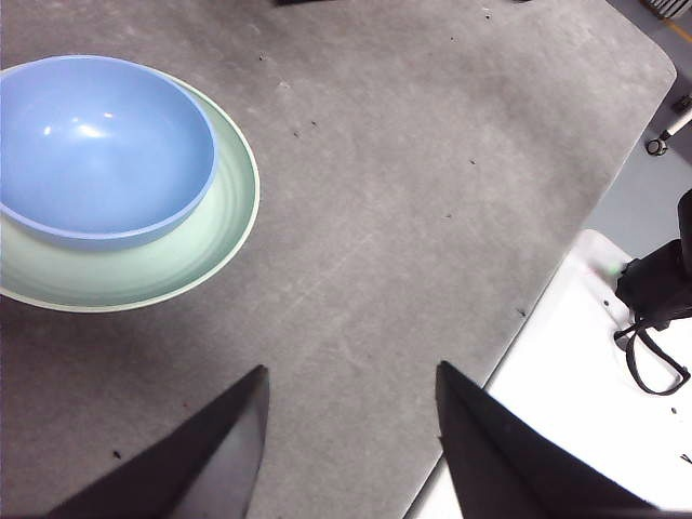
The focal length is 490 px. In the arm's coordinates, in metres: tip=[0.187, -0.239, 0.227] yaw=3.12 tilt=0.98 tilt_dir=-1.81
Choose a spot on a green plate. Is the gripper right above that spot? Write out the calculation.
Green plate: at (44, 275)
Where the gripper would land: (251, 498)
Gap right in the image ≈ -0.130 m
Gap up in the image ≈ 0.100 m
Image right, in the arm's axes = (cos(yaw), sin(yaw)) = (cos(3.12), sin(3.12)) = (-1.000, 0.022)
Image up, in the arm's axes = (-sin(yaw), cos(yaw)) = (-0.022, -1.000)
Move = gap right · image right + gap up · image up = -0.130 · (-1.000, 0.022) + 0.100 · (-0.022, -1.000) = (0.128, -0.103) m
Target = tip + move = (0.187, -0.239) + (0.128, -0.103) = (0.315, -0.342) m
Distance to move = √(0.128² + (-0.103)²) = 0.164 m
Lined up (within 0.02 m)? 0.164 ≥ 0.02, so no
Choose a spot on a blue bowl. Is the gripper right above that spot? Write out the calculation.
Blue bowl: at (109, 161)
Where the gripper would land: (251, 498)
Gap right in the image ≈ -0.118 m
Gap up in the image ≈ 0.186 m
Image right, in the arm's axes = (cos(yaw), sin(yaw)) = (cos(3.12), sin(3.12)) = (-1.000, 0.022)
Image up, in the arm's axes = (-sin(yaw), cos(yaw)) = (-0.022, -1.000)
Move = gap right · image right + gap up · image up = -0.118 · (-1.000, 0.022) + 0.186 · (-0.022, -1.000) = (0.114, -0.189) m
Target = tip + move = (0.187, -0.239) + (0.114, -0.189) = (0.301, -0.428) m
Distance to move = √(0.114² + (-0.189)²) = 0.221 m
Lined up (within 0.02 m)? 0.221 ≥ 0.02, so no
